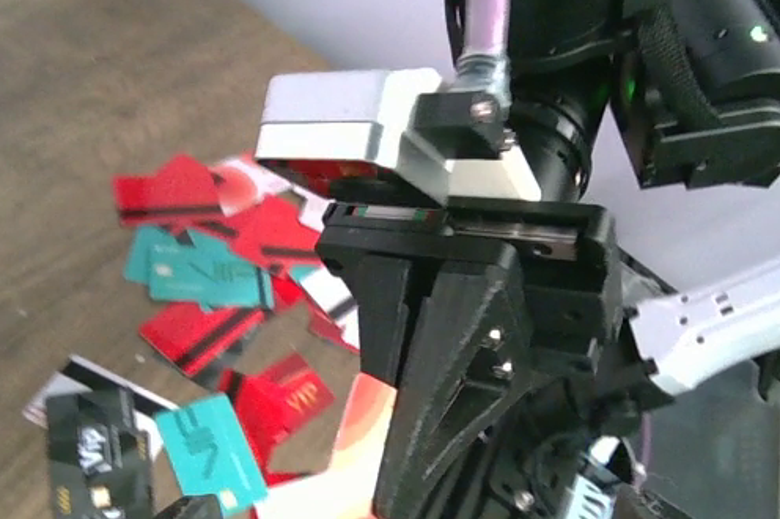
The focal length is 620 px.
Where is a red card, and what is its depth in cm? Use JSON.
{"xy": [180, 192], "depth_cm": 54.5}
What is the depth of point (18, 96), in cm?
52.8
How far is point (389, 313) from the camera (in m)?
0.193
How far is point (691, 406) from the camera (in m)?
0.692
